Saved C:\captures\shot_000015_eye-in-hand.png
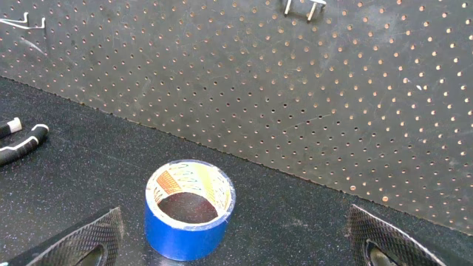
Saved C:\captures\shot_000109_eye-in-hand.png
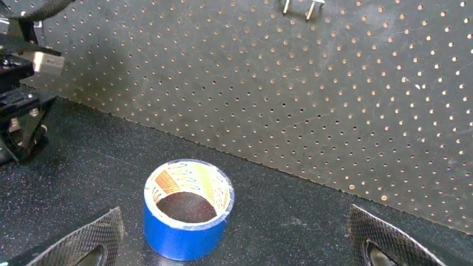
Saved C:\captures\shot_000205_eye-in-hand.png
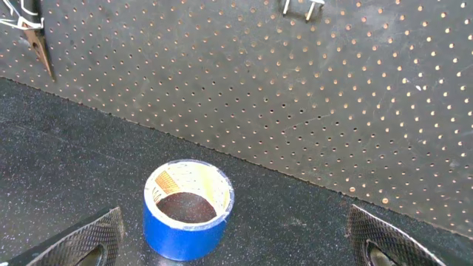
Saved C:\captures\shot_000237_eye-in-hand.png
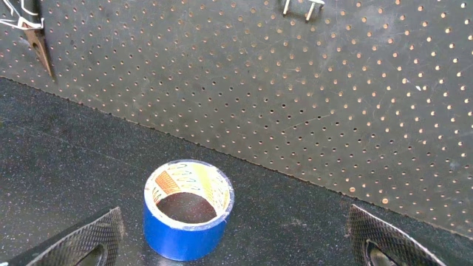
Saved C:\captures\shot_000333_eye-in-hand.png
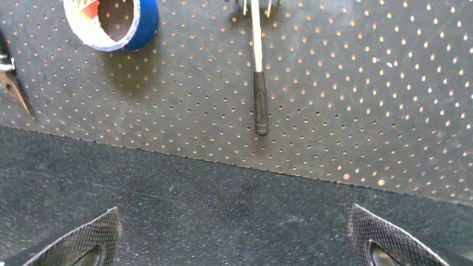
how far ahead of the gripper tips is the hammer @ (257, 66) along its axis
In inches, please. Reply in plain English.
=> Around 9.5 in to go.
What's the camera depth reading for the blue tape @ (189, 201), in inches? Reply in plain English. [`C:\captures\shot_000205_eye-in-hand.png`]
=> The blue tape @ (189, 201) sits about 11.5 in away.
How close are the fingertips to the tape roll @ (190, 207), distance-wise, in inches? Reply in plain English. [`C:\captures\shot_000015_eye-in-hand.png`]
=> 7.9 in.
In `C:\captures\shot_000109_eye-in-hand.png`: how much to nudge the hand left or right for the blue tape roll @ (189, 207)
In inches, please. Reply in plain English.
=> About 2.2 in left, I think.
